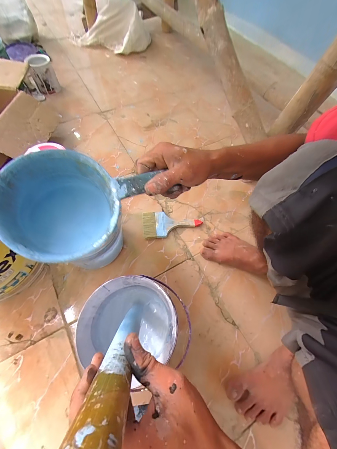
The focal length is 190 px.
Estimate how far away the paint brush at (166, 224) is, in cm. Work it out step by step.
Opposite edges: (142, 226), (203, 222)
Actual span across the line of sight ≈ 20.5 cm
Span in the image = √((203 − 142)² + (226 − 222)²) = 61 px
Depth = focal length × actual span ÷ span in the image = 190 × 20.5 ÷ 61 = 63.9 cm
